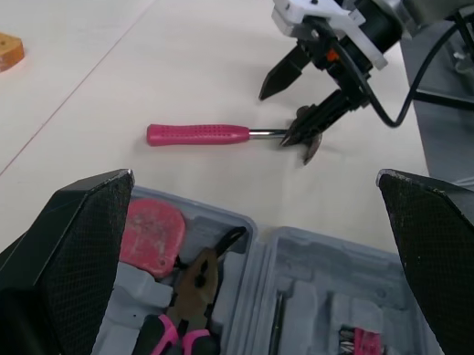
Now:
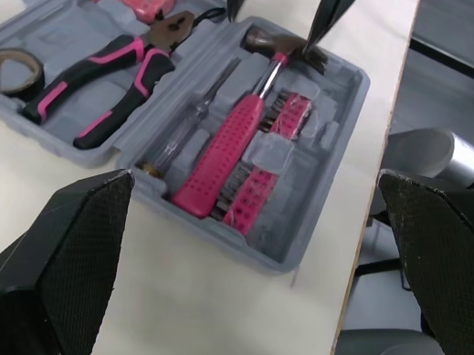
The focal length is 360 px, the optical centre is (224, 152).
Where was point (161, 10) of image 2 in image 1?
[177, 257]
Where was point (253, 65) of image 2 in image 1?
[301, 303]
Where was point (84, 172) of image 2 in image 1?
out of view
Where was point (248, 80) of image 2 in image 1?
[305, 331]
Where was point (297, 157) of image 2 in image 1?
out of view
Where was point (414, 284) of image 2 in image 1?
on the gripper
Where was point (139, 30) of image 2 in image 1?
[162, 299]
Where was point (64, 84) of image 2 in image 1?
out of view
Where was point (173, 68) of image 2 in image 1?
[220, 351]
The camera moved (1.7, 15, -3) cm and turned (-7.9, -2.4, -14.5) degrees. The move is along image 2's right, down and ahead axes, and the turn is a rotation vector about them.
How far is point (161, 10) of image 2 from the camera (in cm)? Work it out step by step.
Match in image 1: (177, 257)
Lens distortion: small
With the camera's turn undone = (177, 257) rotated by (7.9, 2.4, 14.5) degrees = (175, 192)
Shift in y = 192 - 10 = 182 px
Pixels from centre = 192 - 152 = 40 px
Depth = (focal length × move down - pixels from centre × move ahead) / shift = (360 × 15 - 40 × (-3)) / 182 = (5400 - (-120)) / 182 = 5520 / 182 = 30.3 cm
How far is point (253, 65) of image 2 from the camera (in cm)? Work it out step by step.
Match in image 1: (301, 303)
Lens distortion: small
With the camera's turn undone = (301, 303) rotated by (7.9, 2.4, 14.5) degrees = (280, 264)
Shift in y = 264 - 65 = 199 px
Pixels from centre = 264 - 152 = 112 px
Depth = (focal length × move down - pixels from centre × move ahead) / shift = (360 × 15 - 112 × (-3)) / 199 = (5400 - (-336)) / 199 = 5736 / 199 = 28.8 cm
